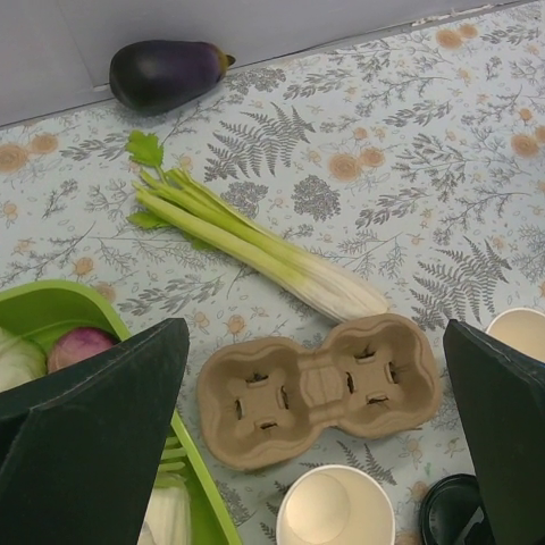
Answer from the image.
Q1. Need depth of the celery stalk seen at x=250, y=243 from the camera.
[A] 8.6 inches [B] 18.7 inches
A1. B

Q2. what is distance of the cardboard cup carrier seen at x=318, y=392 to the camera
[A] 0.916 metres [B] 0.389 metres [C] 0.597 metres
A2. B

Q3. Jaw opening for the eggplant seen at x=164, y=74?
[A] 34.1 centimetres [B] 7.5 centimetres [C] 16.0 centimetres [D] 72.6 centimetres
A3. B

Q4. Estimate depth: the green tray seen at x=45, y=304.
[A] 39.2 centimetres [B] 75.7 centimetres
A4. A

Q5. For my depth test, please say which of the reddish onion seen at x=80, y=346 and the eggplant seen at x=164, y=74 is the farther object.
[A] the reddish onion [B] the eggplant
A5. B

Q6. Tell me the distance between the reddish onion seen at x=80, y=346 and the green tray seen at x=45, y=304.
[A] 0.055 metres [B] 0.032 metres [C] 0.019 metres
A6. A

